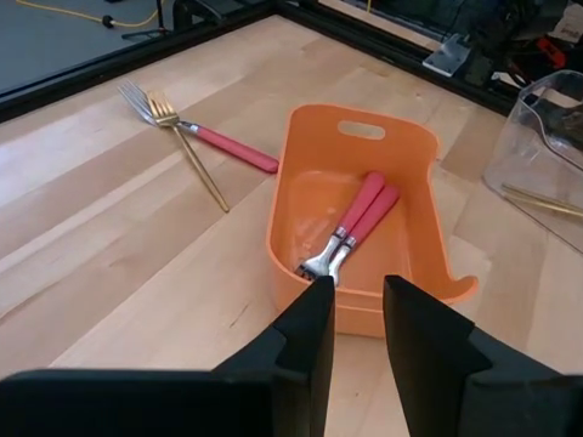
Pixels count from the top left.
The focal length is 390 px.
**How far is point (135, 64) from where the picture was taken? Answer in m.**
Estimated at 0.511 m.

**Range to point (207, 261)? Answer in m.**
Estimated at 0.330 m.

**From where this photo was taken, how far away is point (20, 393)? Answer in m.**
Looks like 0.037 m.

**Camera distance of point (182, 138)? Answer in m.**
Somewhere near 0.427 m.

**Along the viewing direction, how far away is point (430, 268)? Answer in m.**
Depth: 0.318 m.

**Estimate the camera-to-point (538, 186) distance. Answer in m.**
It's 0.431 m away.

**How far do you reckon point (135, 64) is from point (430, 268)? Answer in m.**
It's about 0.436 m.

